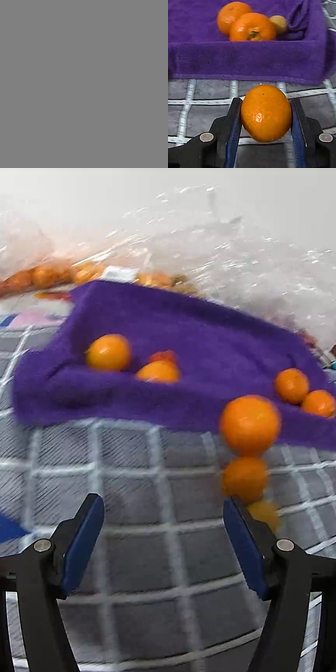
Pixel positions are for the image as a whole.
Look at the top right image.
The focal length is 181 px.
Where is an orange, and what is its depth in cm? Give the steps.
Position in the image: (266, 113)
Endpoints: (240, 113), (292, 113)
Apparent size = 292 − 240 = 52 px
Physical size ≈ 3.0 cm
Depth = focal length × physical size / apparent size = 181 × 3.0 / 52 = 10.4 cm
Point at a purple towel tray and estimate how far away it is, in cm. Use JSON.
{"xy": [204, 5], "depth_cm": 26.2}
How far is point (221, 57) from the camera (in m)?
0.149
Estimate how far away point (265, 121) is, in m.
0.093
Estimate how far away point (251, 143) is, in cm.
12.1
